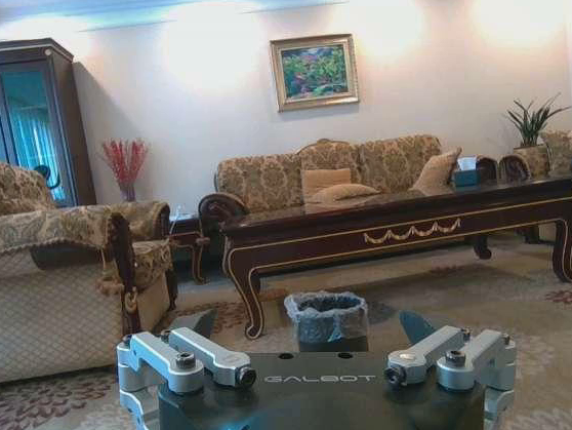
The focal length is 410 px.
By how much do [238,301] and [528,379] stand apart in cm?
164.2

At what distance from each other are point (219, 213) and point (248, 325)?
1.297m

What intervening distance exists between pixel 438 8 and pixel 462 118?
109.3cm

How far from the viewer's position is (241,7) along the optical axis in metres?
3.805

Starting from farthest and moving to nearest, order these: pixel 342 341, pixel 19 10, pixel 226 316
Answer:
1. pixel 19 10
2. pixel 226 316
3. pixel 342 341

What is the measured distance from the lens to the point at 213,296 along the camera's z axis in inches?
105.02

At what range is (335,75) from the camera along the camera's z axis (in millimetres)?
3903

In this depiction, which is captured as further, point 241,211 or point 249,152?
point 249,152

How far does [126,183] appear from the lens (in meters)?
3.610

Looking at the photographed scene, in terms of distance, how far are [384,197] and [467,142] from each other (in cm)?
238.1

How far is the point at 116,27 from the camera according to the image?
371.6 cm

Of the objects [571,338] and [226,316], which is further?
[226,316]

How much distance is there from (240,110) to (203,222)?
1366mm

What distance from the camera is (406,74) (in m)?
3.970

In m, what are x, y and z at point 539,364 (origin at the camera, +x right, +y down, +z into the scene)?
(0.775, 0.458, 1.213)

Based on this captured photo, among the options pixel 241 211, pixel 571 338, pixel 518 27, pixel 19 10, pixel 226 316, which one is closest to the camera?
pixel 571 338

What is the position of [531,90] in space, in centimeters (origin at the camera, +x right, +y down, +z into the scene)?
(248.1, -125.4, 408.1)

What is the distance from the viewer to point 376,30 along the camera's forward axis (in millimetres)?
3928

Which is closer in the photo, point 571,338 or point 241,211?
point 571,338

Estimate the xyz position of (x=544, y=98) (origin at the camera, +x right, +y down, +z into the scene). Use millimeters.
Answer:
(2626, -1186, 4095)

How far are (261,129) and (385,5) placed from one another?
170.2 cm

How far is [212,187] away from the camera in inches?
150.60

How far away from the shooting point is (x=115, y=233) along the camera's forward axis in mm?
1569
